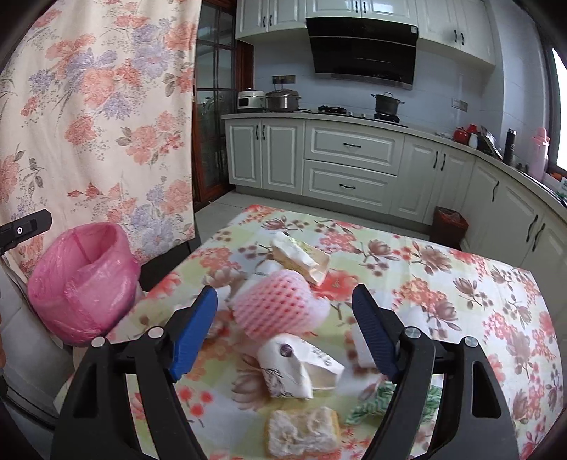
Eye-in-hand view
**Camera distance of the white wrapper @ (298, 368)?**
17.0cm.

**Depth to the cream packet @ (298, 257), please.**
30.7cm.

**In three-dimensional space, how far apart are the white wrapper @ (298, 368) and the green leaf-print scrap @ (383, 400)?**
9.3cm.

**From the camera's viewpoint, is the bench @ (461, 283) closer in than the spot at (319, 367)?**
No.

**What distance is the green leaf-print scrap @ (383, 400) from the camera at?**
14.8cm.

